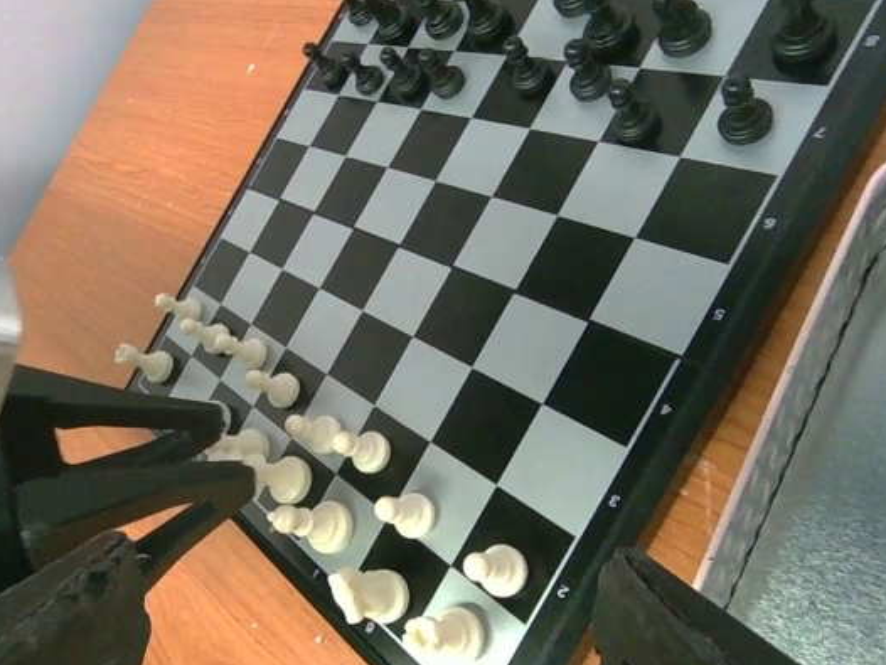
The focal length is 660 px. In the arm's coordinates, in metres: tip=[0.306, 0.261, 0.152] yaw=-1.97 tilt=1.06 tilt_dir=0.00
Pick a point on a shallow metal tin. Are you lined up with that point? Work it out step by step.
Shallow metal tin: at (807, 556)
Spot straight below the gripper: (633, 612)
Gap right in the picture ~ 0.045 m
Gap up in the picture ~ 0.014 m
Picture right, in the arm's axes = (cos(yaw), sin(yaw)) = (cos(-1.97), sin(-1.97)) = (-0.389, -0.921)
Picture up, in the arm's axes = (-sin(yaw), cos(yaw)) = (0.921, -0.389)
Move = gap right * picture right + gap up * picture up = 0.045 * (-0.389, -0.921) + 0.014 * (0.921, -0.389) = (-0.005, -0.047) m
Goal = tip + move = (0.306, 0.261) + (-0.005, -0.047) = (0.301, 0.214) m
Length of the move = sqrt((-0.005)**2 + (-0.047)**2) = 0.047 m
Lined up (within 0.02 m)? 0.047 >= 0.02, so no
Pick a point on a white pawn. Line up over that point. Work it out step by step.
White pawn: at (499, 569)
Spot straight below the gripper: (633, 612)
Gap right in the picture ~ -0.036 m
Gap up in the picture ~ 0.014 m
Picture right, in the arm's axes = (cos(yaw), sin(yaw)) = (cos(-1.97), sin(-1.97)) = (-0.389, -0.921)
Picture up, in the arm's axes = (-sin(yaw), cos(yaw)) = (0.921, -0.389)
Move = gap right * picture right + gap up * picture up = -0.036 * (-0.389, -0.921) + 0.014 * (0.921, -0.389) = (0.027, 0.028) m
Goal = tip + move = (0.306, 0.261) + (0.027, 0.028) = (0.333, 0.289) m
Length of the move = sqrt(0.027**2 + 0.028**2) = 0.039 m
Lined up before the move (within 0.02 m)? 0.039 >= 0.02, so no
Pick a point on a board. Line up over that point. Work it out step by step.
Board: at (529, 297)
Spot straight below the gripper: (633, 612)
Gap right in the picture ~ -0.018 m
Gap up in the picture ~ 0.107 m
Picture right, in the arm's axes = (cos(yaw), sin(yaw)) = (cos(-1.97), sin(-1.97)) = (-0.389, -0.921)
Picture up, in the arm's axes = (-sin(yaw), cos(yaw)) = (0.921, -0.389)
Move = gap right * picture right + gap up * picture up = -0.018 * (-0.389, -0.921) + 0.107 * (0.921, -0.389) = (0.106, -0.025) m
Goal = tip + move = (0.306, 0.261) + (0.106, -0.025) = (0.412, 0.236) m
Length of the move = sqrt(0.106**2 + (-0.025)**2) = 0.109 m
Lined up before the move (within 0.02 m)? 0.109 >= 0.02, so no
